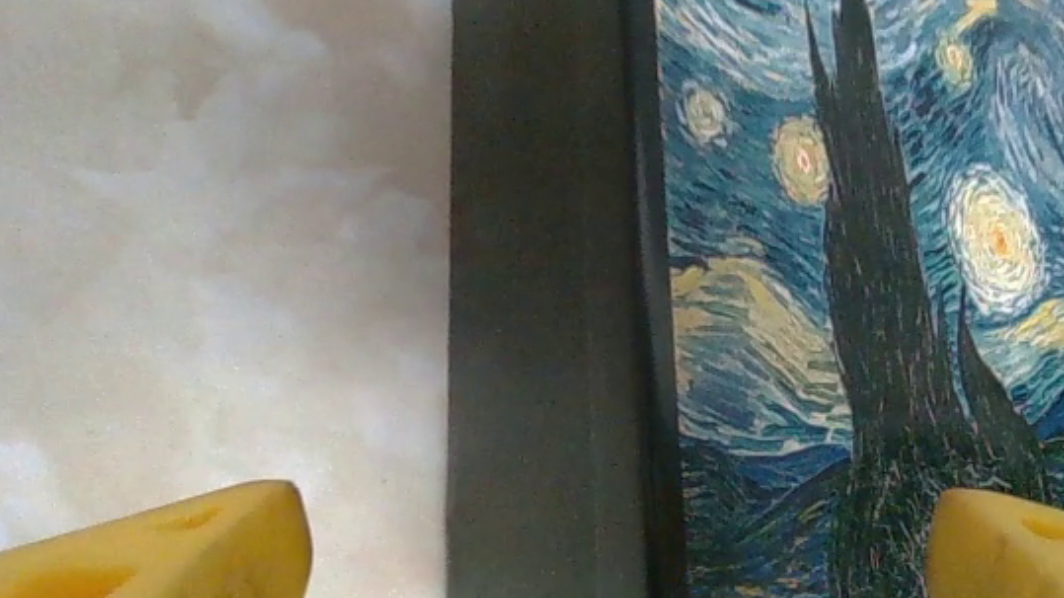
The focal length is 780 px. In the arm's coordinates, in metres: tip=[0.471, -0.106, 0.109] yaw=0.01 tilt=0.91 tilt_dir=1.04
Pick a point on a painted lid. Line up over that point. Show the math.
Painted lid: pixel (922, 216)
Going straight down, the gripper lands at: (382, 499)
Gap right in the picture ≈ 0.071 m
Gap up in the picture ≈ 0.053 m
Picture right, in the arm's axes = (cos(yaw), sin(yaw)) = (cos(0.01), sin(0.01)) = (1.000, 0.010)
Picture up, in the arm's axes = (-sin(yaw), cos(yaw)) = (-0.010, 1.000)
Move = gap right × picture right + gap up × picture up = 0.071 × (1.000, 0.010) + 0.053 × (-0.010, 1.000) = (0.070, 0.054) m
Goal = tip + move = (0.471, -0.106) + (0.070, 0.054) = (0.541, -0.052) m
Distance to move = √(0.070² + 0.054²) = 0.088 m
Lined up before the move (within 0.02 m)? 0.088 ≥ 0.02, so no
